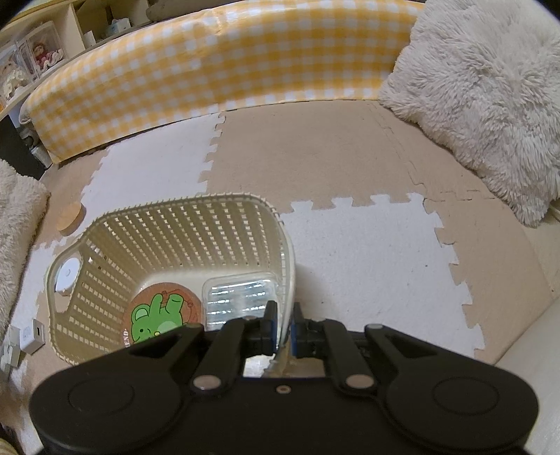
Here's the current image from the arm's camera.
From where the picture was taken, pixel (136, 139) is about 46.7 centimeters away.
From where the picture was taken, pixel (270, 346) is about 9.0 centimeters away.
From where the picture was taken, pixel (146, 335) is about 21.1 centimeters away.
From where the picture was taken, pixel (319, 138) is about 37.3 centimeters away.
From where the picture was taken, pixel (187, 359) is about 6.7 centimeters away.
